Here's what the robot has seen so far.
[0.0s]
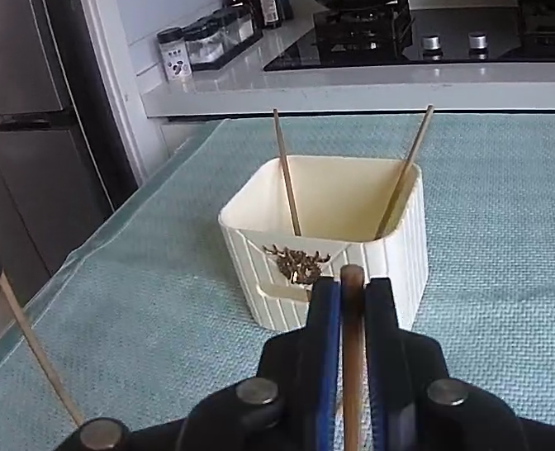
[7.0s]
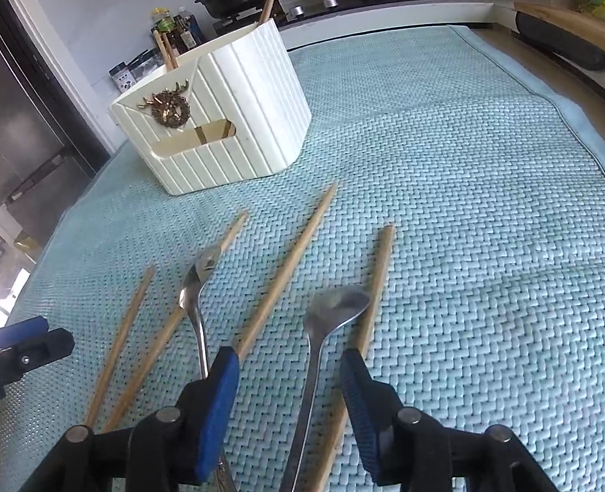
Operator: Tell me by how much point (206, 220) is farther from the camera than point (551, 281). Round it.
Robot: 12 centimetres.
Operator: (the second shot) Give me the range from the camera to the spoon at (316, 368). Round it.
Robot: 14 centimetres.
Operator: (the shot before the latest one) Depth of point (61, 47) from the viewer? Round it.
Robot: 92 centimetres.
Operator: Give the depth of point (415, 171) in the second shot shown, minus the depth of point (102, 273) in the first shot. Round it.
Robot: -38 centimetres.
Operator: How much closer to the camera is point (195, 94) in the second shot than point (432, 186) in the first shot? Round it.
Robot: 39 centimetres.
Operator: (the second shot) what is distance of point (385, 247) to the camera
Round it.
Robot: 18 centimetres.
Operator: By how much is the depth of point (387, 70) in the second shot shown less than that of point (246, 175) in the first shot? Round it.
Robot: 36 centimetres.
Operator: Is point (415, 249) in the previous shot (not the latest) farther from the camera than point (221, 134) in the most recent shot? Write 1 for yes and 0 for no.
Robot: 1
